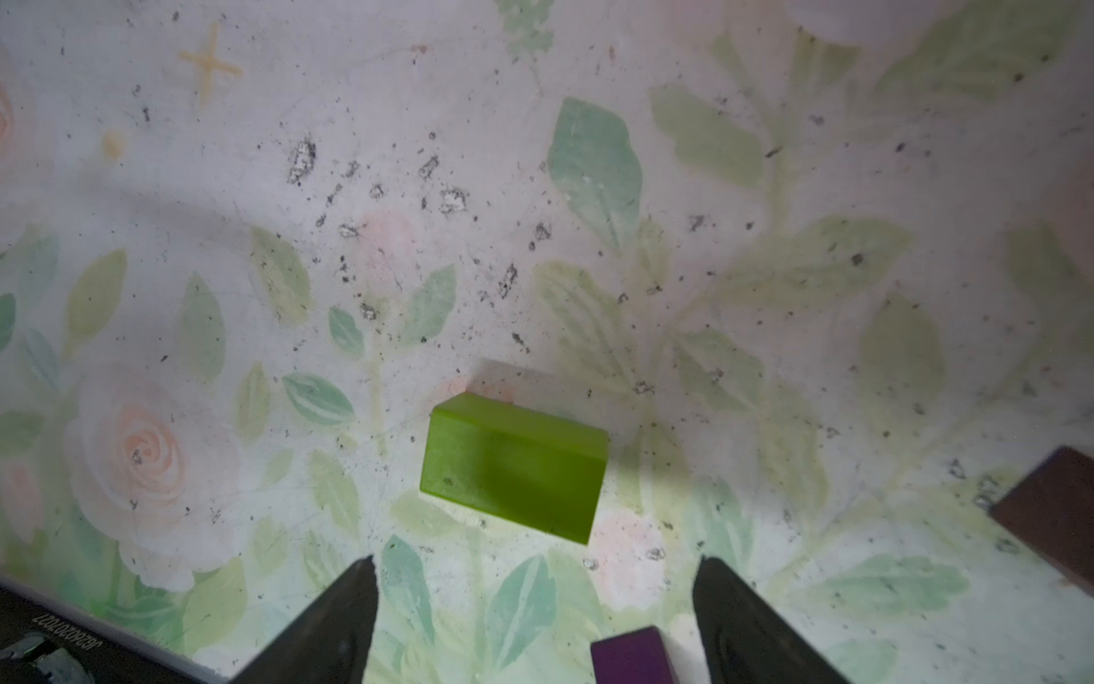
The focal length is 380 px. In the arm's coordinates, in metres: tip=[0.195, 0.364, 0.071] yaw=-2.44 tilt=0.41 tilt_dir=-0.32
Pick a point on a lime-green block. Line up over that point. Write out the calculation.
Lime-green block: pixel (514, 468)
Spot straight below the gripper: (554, 514)
Offset right in the image: about -0.014 m
Offset up in the image: about 0.013 m
Image right, in the arm's axes = (cos(yaw), sin(yaw)) = (cos(-2.44), sin(-2.44)) = (-0.764, -0.645)
Image up, in the arm's axes = (-sin(yaw), cos(yaw)) = (0.645, -0.764)
Move = offset right * image right + offset up * image up = -0.014 * (-0.764, -0.645) + 0.013 * (0.645, -0.764) = (0.019, -0.001) m
Goal = tip + move = (0.195, 0.364) + (0.019, -0.001) = (0.214, 0.363) m
Distance to move = sqrt(0.019^2 + (-0.001)^2) = 0.019 m
Already lined up (within 0.02 m)? 0.019 < 0.02, so yes
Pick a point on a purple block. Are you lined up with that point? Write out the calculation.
Purple block: pixel (629, 657)
Spot straight below the gripper: (554, 514)
Offset right in the image: about 0.027 m
Offset up in the image: about -0.063 m
Image right, in the arm's axes = (cos(yaw), sin(yaw)) = (cos(-2.44), sin(-2.44)) = (-0.764, -0.645)
Image up, in the arm's axes = (-sin(yaw), cos(yaw)) = (0.645, -0.764)
Move = offset right * image right + offset up * image up = 0.027 * (-0.764, -0.645) + (-0.063) * (0.645, -0.764) = (-0.061, 0.031) m
Goal = tip + move = (0.195, 0.364) + (-0.061, 0.031) = (0.134, 0.395) m
Distance to move = sqrt((-0.061)^2 + 0.031^2) = 0.068 m
Lined up (within 0.02 m)? 0.068 >= 0.02, so no
